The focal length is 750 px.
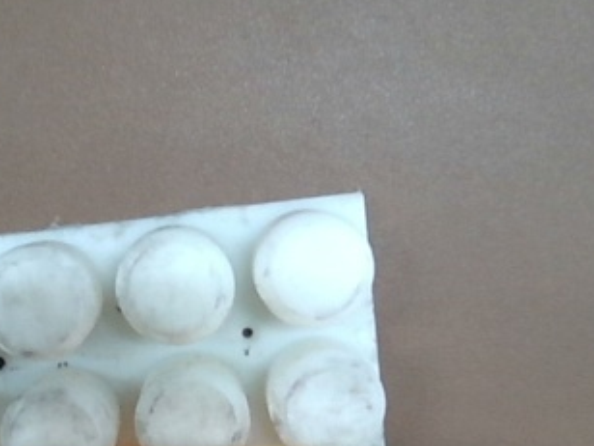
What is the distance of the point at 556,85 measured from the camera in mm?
200

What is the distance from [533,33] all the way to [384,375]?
0.091 m

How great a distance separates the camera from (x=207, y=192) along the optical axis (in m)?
0.188

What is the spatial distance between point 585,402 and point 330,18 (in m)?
0.119

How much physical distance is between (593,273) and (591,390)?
1.23 inches

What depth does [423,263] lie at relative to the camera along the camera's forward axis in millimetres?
197

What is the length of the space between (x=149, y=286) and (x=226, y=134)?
46 millimetres

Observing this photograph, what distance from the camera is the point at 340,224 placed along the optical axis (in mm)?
170

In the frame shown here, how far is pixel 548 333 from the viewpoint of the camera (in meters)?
0.203

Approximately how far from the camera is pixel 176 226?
169mm

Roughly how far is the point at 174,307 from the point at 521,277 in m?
0.092

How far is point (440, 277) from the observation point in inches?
7.79

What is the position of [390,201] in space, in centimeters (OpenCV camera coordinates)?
(2.3, -0.5, 19.5)

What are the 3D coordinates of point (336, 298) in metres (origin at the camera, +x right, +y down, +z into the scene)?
(0.008, 0.017, 0.169)

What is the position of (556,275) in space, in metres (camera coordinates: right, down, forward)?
(0.066, 0.014, 0.202)

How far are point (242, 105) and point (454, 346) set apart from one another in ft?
0.270

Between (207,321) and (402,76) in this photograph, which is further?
(402,76)

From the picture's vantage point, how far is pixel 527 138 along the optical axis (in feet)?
0.653

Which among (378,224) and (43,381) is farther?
(378,224)

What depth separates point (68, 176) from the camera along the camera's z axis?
183 mm
